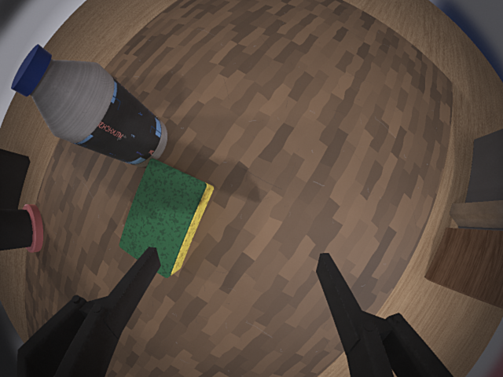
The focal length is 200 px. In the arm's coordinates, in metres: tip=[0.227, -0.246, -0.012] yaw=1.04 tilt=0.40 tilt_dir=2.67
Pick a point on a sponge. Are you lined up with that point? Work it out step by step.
Sponge: at (165, 215)
Going straight down, the gripper lands at: (245, 241)
Offset right in the image ≈ -0.068 m
Offset up in the image ≈ 0.024 m
Image right, in the arm's axes = (cos(yaw), sin(yaw)) = (cos(1.04), sin(1.04)) = (0.506, 0.862)
Image up, in the arm's axes = (-sin(yaw), cos(yaw)) = (-0.862, 0.506)
Move = offset right × image right + offset up × image up = -0.068 × (0.506, 0.862) + 0.024 × (-0.862, 0.506) = (-0.055, -0.046) m
New position = tip + move = (0.227, -0.246) + (-0.055, -0.046) = (0.172, -0.292) m
Length of the move = √((-0.055)² + (-0.046)²) = 0.072 m
Lined up (within 0.02 m)? 0.072 ≥ 0.02, so no
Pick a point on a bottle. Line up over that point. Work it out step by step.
Bottle: at (90, 108)
Going straight down, the gripper lands at: (245, 241)
Offset right in the image ≈ -0.093 m
Offset up in the image ≈ 0.091 m
Image right, in the arm's axes = (cos(yaw), sin(yaw)) = (cos(1.04), sin(1.04)) = (0.506, 0.862)
Image up, in the arm's axes = (-sin(yaw), cos(yaw)) = (-0.862, 0.506)
Move = offset right × image right + offset up × image up = -0.093 × (0.506, 0.862) + 0.091 × (-0.862, 0.506) = (-0.126, -0.034) m
New position = tip + move = (0.227, -0.246) + (-0.126, -0.034) = (0.101, -0.280) m
Length of the move = √((-0.126)² + (-0.034)²) = 0.131 m
Lined up before the move (within 0.02 m)? 0.131 ≥ 0.02, so no
